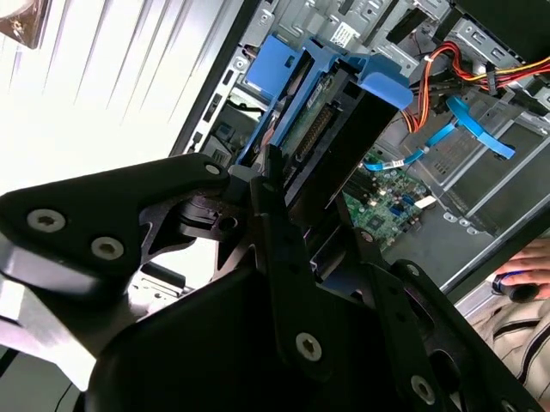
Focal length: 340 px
Identify whichever of the point at column 454, row 165 and the disk at column 320, row 129 lies farther from the camera.
Answer: The point at column 454, row 165
Which of the point at column 356, row 16 or the point at column 491, row 393 is the shorter distance from the camera?
Answer: The point at column 491, row 393
how far the point at column 355, row 48 from the disk at column 320, row 129
Round it. Spell it out.
Answer: Seventeen centimetres
The point at column 355, row 48 or the point at column 120, row 253: which one is farther away from the camera?
Answer: The point at column 355, row 48
Find the depth of the point at column 278, row 62. Round it. Spell it out.
Answer: Twenty-six centimetres
What depth does the camera see the point at column 249, row 245 at? Round it. Spell it out.
Answer: Ten centimetres
I want to know how far the point at column 120, row 253 is from the point at column 356, row 16. Round it. Spell it out.
Answer: Twenty-six centimetres
